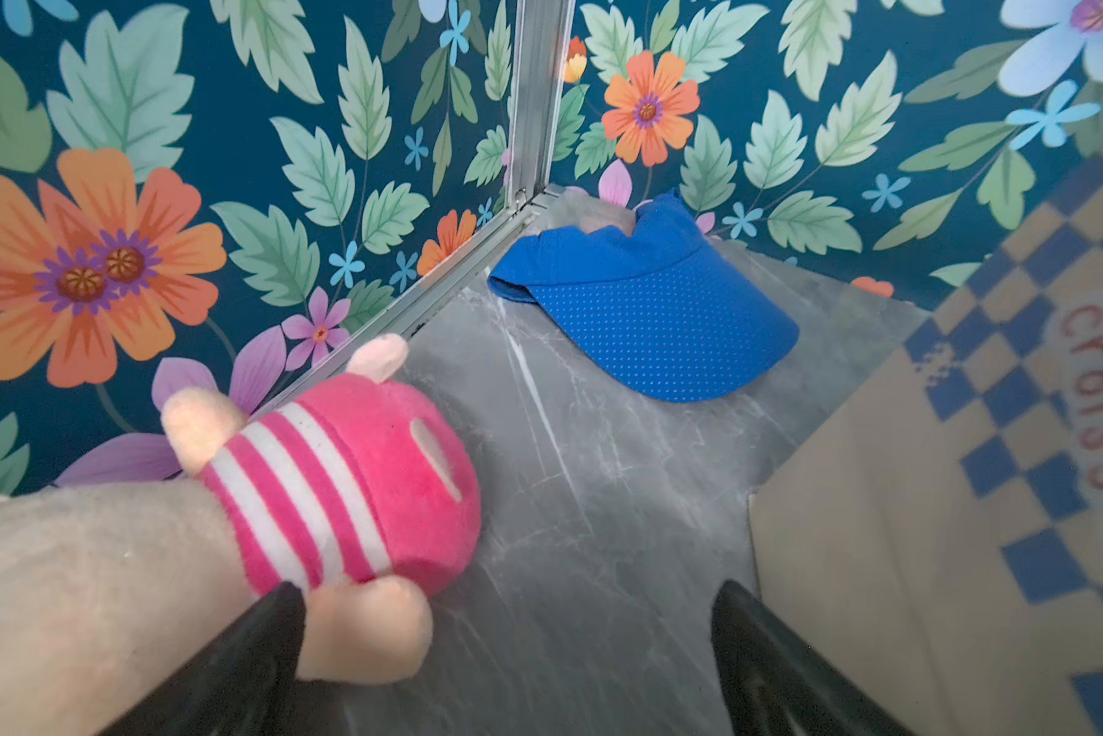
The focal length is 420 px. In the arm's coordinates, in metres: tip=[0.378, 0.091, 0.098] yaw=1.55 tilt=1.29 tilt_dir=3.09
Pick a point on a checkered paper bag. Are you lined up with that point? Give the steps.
Checkered paper bag: pixel (940, 523)
Spot straight below the gripper: (488, 696)
Error right in the picture: about 0.124 m
Error up in the picture: about 0.023 m
Picture right, in the arm's axes = (cos(yaw), sin(yaw)) = (cos(1.55), sin(1.55)) = (0.021, 1.000)
Picture up, in the arm's axes = (-sin(yaw), cos(yaw)) = (-1.000, 0.021)
Move = error right * picture right + error up * picture up = 0.124 * (0.021, 1.000) + 0.023 * (-1.000, 0.021) = (-0.020, 0.124) m
Goal = tip + move = (0.378, 0.091) + (-0.020, 0.124) = (0.358, 0.215) m
Length of the move = sqrt((-0.020)^2 + 0.124^2) = 0.126 m
Lined up (within 0.02 m)? 0.126 >= 0.02, so no
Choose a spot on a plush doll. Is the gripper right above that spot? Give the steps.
Plush doll: pixel (94, 582)
Spot straight below the gripper: (488, 696)
Error right in the picture: about -0.087 m
Error up in the picture: about 0.001 m
Picture right, in the arm's axes = (cos(yaw), sin(yaw)) = (cos(1.55), sin(1.55)) = (0.021, 1.000)
Picture up, in the arm's axes = (-sin(yaw), cos(yaw)) = (-1.000, 0.021)
Move = error right * picture right + error up * picture up = -0.087 * (0.021, 1.000) + 0.001 * (-1.000, 0.021) = (-0.003, -0.087) m
Goal = tip + move = (0.378, 0.091) + (-0.003, -0.087) = (0.375, 0.004) m
Length of the move = sqrt((-0.003)^2 + (-0.087)^2) = 0.087 m
Lined up (within 0.02 m)? 0.087 >= 0.02, so no
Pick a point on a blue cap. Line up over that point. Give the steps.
Blue cap: pixel (652, 303)
Spot straight below the gripper: (488, 696)
Error right in the picture: about 0.096 m
Error up in the picture: about 0.185 m
Picture right, in the arm's axes = (cos(yaw), sin(yaw)) = (cos(1.55), sin(1.55)) = (0.021, 1.000)
Picture up, in the arm's axes = (-sin(yaw), cos(yaw)) = (-1.000, 0.021)
Move = error right * picture right + error up * picture up = 0.096 * (0.021, 1.000) + 0.185 * (-1.000, 0.021) = (-0.183, 0.100) m
Goal = tip + move = (0.378, 0.091) + (-0.183, 0.100) = (0.195, 0.191) m
Length of the move = sqrt((-0.183)^2 + 0.100^2) = 0.209 m
Lined up before the move (within 0.02 m)? 0.209 >= 0.02, so no
